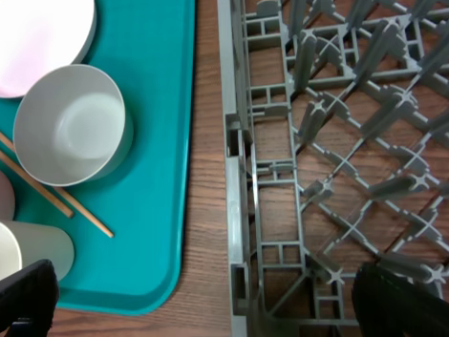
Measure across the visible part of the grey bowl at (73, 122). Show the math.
Real size: about 11.2 cm
Opposite edges: (15, 146), (124, 106)
Apparent size = sqrt((124 - 15)^2 + (146 - 106)^2) = 116 px
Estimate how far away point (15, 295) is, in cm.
7.5
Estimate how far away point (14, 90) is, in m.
0.363
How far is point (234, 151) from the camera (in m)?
0.217
